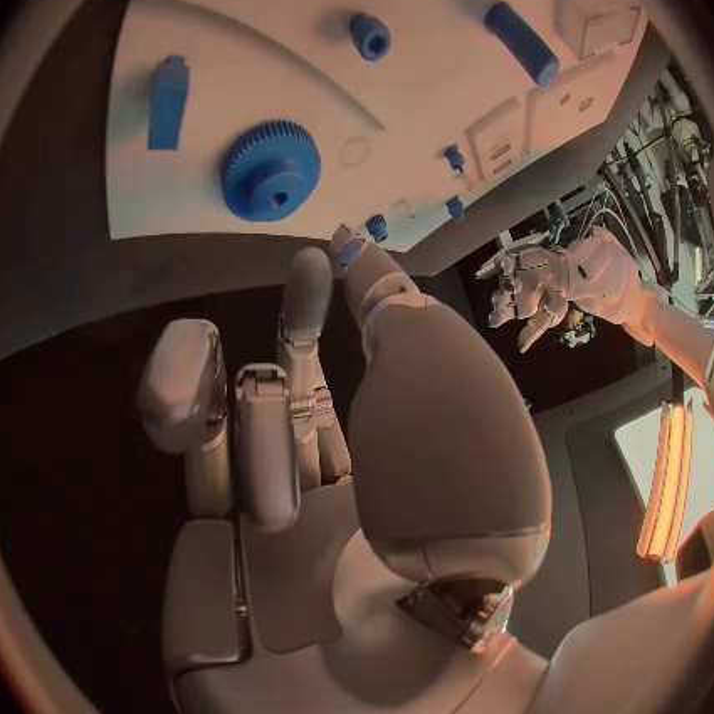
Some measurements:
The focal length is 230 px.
distance from camera to point column 304, row 232?
Estimated at 20.5 cm.
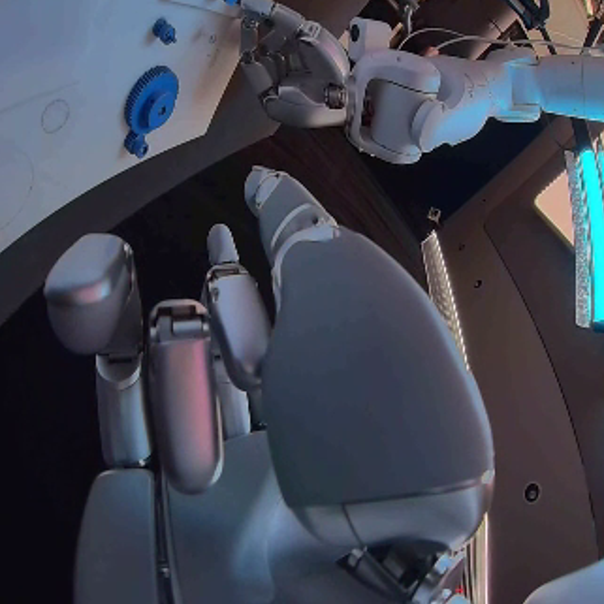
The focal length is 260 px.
distance from camera to point column 215, row 113?
Estimated at 35.4 cm.
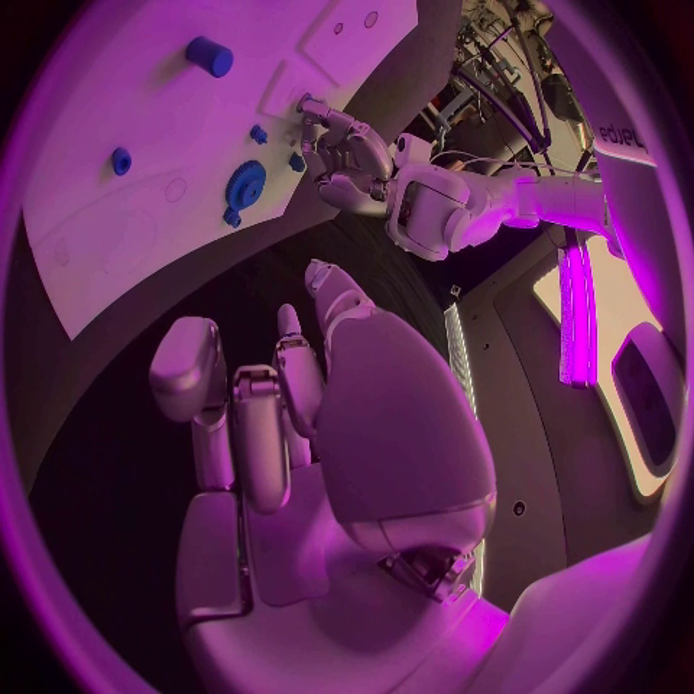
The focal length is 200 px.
distance from camera to point column 279, row 208?
Estimated at 35.9 cm.
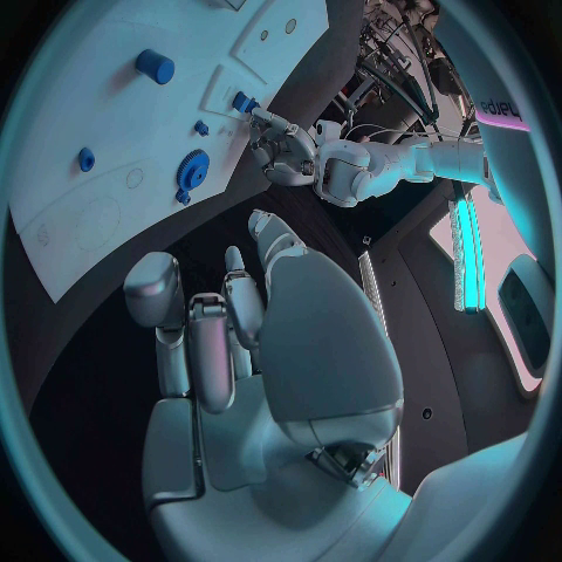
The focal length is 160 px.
distance from camera to point column 378, row 288?
Estimated at 209.4 cm.
